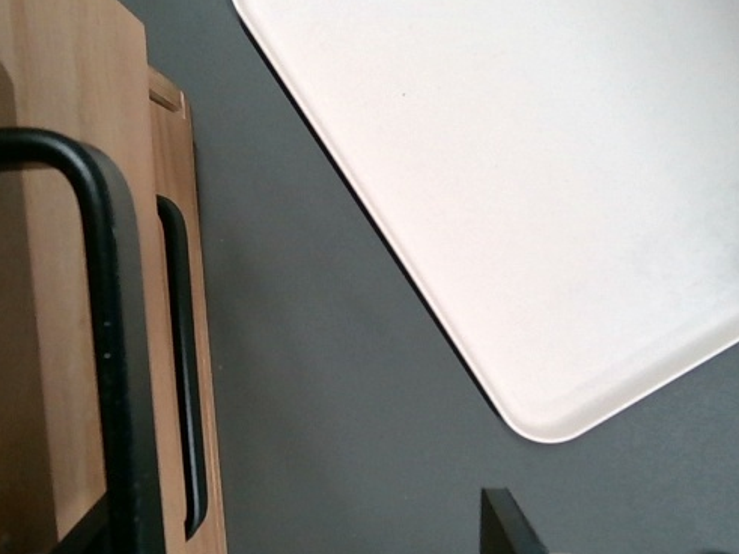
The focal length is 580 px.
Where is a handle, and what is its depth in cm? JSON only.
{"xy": [173, 223], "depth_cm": 26.8}
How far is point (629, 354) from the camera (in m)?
0.37
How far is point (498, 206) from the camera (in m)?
0.37
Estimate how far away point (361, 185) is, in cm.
37.9
